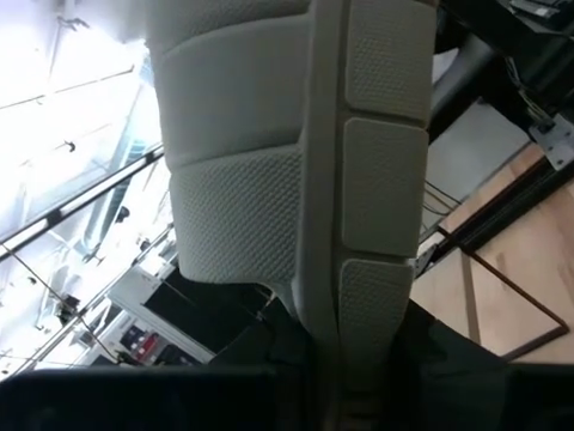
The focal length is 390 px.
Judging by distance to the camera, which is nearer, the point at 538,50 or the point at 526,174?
the point at 538,50

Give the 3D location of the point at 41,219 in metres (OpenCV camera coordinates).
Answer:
(-1.738, 0.030, 2.766)

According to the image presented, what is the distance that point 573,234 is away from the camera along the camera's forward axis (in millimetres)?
466

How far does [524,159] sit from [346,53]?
72.9 centimetres

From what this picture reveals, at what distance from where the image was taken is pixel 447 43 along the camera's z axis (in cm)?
102.0

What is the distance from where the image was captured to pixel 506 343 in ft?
1.480

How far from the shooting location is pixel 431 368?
2.23 inches

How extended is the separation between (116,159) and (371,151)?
436.5cm

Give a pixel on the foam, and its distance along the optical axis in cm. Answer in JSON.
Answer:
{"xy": [354, 180], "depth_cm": 7.0}

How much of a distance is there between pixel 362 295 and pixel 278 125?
0.114 ft

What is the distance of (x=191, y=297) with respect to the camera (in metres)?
5.479

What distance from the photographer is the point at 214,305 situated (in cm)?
553.8

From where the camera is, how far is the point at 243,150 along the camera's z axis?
74mm

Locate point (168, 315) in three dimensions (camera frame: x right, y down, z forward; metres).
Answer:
(-1.616, 1.357, 5.285)

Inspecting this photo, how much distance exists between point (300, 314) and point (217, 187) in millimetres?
29

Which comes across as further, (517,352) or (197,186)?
(517,352)

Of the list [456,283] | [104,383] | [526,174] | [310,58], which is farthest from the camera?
[526,174]

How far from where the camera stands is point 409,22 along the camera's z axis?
0.069m
